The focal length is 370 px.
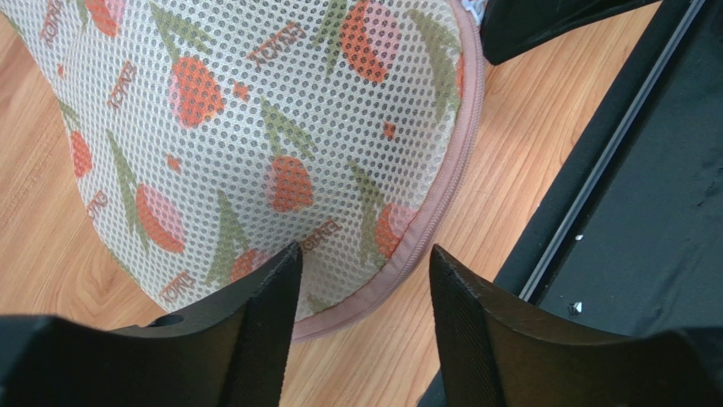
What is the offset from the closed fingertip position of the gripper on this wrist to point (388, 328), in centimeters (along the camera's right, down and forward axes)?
(1.2, 4.5, 4.6)

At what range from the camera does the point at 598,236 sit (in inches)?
7.83

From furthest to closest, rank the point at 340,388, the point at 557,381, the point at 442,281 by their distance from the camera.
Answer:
the point at 340,388, the point at 442,281, the point at 557,381

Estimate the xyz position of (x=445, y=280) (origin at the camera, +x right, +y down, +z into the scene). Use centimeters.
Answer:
(2.5, 2.3, 11.7)

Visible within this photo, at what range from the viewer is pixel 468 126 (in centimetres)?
12.2

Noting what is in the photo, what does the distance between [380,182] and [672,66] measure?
0.190 metres

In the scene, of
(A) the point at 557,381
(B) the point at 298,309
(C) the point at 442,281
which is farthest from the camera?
(B) the point at 298,309

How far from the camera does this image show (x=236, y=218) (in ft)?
0.460

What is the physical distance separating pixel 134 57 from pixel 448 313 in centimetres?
14.0

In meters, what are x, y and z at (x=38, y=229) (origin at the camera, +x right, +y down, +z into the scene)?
(-0.167, 0.011, 0.184)

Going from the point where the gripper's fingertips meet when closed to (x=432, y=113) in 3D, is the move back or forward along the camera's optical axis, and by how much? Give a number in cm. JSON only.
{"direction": "back", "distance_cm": 2.4}

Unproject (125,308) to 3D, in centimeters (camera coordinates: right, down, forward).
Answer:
(-12.5, 5.2, 18.7)

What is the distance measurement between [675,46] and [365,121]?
19.4 centimetres

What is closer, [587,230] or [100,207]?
[100,207]

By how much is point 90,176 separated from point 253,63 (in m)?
0.094

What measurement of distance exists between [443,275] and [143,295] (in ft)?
0.517

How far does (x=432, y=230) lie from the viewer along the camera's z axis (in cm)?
13.1

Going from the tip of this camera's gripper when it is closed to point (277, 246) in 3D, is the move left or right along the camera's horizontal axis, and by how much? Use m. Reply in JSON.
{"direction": "left", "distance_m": 0.035}

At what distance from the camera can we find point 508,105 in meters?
0.196

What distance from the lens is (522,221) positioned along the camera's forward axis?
0.198 metres

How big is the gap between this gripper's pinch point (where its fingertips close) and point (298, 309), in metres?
0.036

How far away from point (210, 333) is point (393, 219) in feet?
0.265

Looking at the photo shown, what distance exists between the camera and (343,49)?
0.434 ft

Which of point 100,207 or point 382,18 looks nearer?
point 382,18

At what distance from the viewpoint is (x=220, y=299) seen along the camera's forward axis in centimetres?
8.9

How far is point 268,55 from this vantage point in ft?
0.425

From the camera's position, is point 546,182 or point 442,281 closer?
point 442,281
